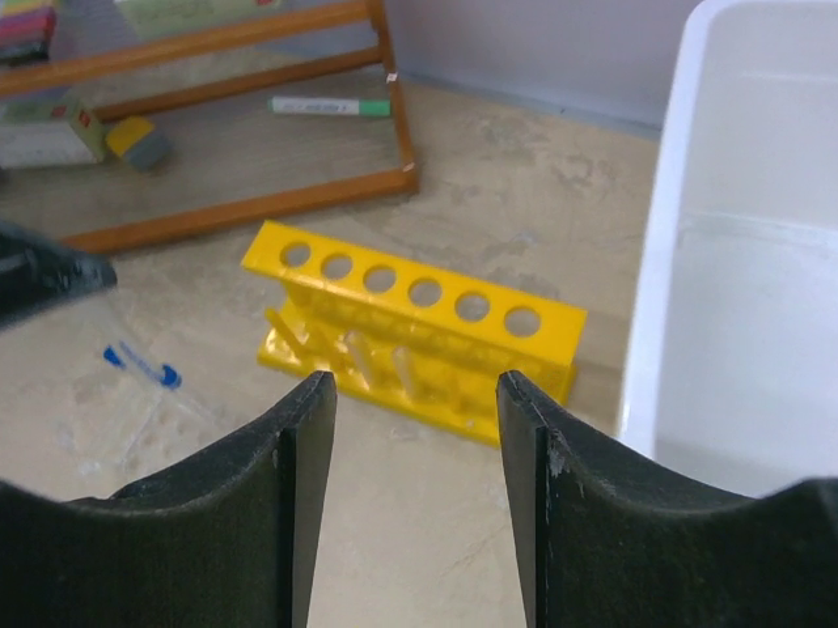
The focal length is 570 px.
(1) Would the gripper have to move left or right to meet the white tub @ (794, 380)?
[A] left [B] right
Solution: [B] right
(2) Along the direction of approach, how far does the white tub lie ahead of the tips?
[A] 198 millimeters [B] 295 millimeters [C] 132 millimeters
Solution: [C] 132 millimeters
